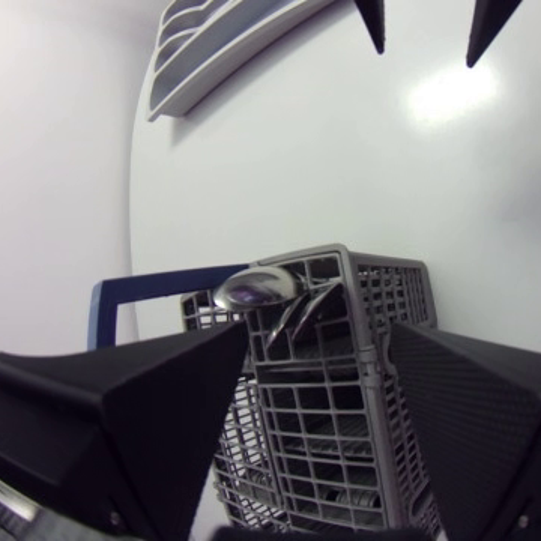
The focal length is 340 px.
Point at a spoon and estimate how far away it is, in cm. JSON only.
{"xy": [254, 286], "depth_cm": 15.5}
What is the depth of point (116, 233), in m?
0.57
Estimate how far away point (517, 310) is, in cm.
20.7
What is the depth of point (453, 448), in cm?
6.4
